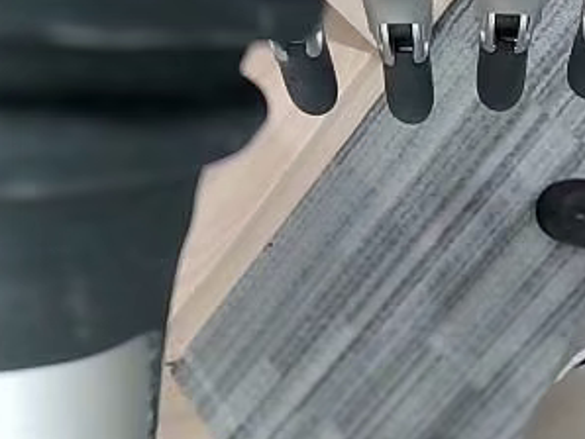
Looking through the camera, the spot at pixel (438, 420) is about twenty-four inches away.
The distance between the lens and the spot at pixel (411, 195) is twenty-five inches.
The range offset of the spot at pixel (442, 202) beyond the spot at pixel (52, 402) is twenty-one inches.
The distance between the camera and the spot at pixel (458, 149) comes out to twenty-four inches.
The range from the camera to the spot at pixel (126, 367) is three inches.
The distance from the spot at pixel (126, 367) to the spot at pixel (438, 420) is twenty-three inches.
